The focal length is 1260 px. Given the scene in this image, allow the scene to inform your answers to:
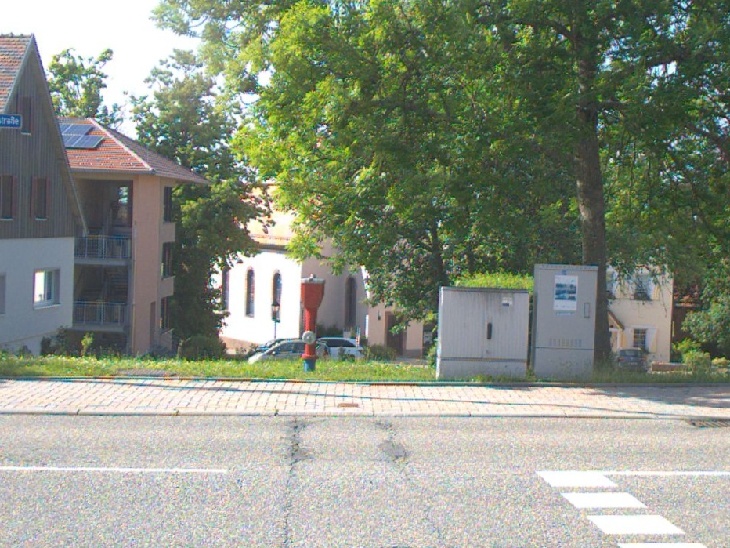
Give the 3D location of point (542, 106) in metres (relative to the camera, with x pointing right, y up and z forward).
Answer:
(2.22, 2.00, 15.75)

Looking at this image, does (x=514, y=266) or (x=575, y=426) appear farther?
(x=514, y=266)

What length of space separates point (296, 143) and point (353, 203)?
306cm

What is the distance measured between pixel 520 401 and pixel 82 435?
16.2ft

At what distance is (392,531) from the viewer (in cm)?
761

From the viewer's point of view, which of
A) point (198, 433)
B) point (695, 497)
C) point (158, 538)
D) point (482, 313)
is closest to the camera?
point (158, 538)

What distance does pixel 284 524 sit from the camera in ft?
25.6

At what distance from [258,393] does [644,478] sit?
5.94 m

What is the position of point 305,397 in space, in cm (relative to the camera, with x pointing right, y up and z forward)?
(-67, -131, 1412)

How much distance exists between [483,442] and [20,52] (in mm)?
34990

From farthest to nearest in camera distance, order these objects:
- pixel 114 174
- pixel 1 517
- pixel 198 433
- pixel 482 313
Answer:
pixel 114 174 → pixel 482 313 → pixel 198 433 → pixel 1 517

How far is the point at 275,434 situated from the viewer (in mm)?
11570

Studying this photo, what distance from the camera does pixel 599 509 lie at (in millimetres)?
8203

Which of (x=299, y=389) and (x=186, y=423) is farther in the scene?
(x=299, y=389)

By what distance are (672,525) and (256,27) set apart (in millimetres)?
12527

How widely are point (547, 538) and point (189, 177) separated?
6831cm

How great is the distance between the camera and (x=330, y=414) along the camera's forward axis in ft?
43.0

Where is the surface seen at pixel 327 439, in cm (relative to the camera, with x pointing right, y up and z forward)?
(-34, -142, 1140)

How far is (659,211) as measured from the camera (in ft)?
67.7

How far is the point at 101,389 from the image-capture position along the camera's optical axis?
47.8 feet

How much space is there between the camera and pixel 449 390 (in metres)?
14.8

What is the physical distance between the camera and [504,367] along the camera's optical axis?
1589 centimetres

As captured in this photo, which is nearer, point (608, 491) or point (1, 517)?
point (1, 517)
